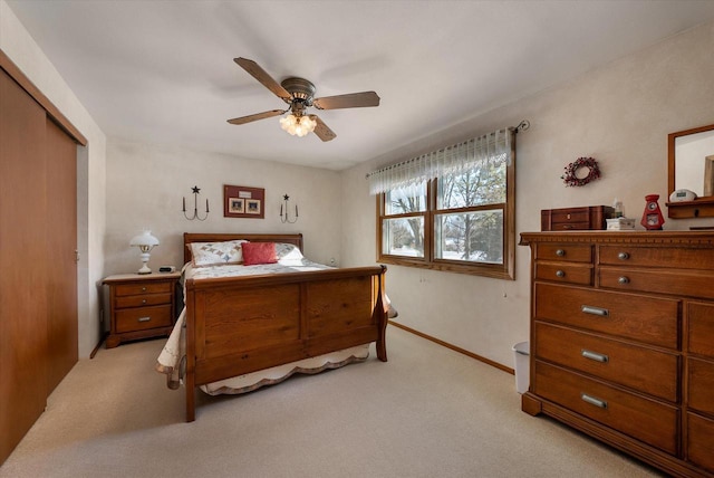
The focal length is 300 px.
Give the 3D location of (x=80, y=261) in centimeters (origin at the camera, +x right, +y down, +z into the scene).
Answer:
(-259, 21, 278)

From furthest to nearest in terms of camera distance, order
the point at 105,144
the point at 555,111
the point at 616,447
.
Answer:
the point at 105,144
the point at 555,111
the point at 616,447

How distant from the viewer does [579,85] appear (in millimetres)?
2176

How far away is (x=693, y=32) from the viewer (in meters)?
1.69

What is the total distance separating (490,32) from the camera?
1.70 metres

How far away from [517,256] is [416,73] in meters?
1.71

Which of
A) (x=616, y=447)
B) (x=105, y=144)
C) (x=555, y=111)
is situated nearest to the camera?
(x=616, y=447)

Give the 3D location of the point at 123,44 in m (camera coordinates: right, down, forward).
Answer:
(-1.43, -1.19, 1.81)

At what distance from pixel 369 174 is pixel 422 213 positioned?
1.17 metres

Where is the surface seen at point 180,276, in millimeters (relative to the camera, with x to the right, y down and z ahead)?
(-2101, 444, 3521)

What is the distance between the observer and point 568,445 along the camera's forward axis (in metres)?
1.69

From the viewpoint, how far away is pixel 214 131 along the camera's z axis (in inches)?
130

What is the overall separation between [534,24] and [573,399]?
85.0 inches

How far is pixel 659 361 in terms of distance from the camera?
57.3 inches

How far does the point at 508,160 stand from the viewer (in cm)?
258

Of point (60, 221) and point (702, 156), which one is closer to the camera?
point (702, 156)

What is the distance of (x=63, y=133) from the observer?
2.40 meters

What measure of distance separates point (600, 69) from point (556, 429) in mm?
2408

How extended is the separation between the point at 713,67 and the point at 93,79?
13.2 feet

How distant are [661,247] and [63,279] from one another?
13.2 feet

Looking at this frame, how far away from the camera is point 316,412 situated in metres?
1.99

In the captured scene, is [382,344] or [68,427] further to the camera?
[382,344]
